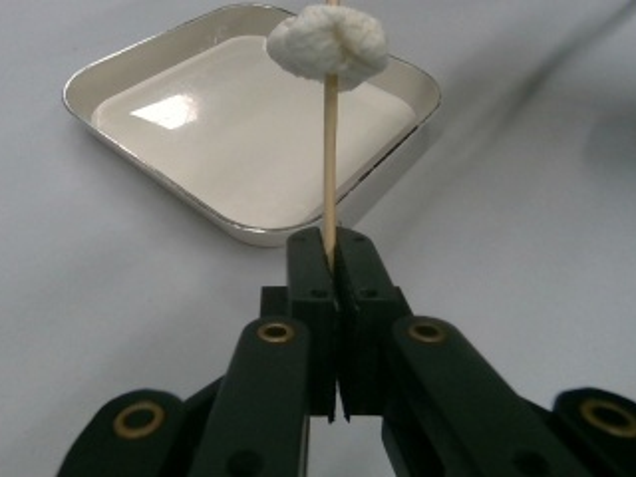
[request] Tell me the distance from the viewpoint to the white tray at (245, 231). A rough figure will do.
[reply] 16 cm
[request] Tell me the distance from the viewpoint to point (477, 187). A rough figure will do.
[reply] 21 cm
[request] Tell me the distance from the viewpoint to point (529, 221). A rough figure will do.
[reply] 20 cm
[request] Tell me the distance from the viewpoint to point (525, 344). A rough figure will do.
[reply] 16 cm
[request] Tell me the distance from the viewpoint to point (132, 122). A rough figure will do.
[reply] 21 cm
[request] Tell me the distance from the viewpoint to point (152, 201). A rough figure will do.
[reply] 18 cm
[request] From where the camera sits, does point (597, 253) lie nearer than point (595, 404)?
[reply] No
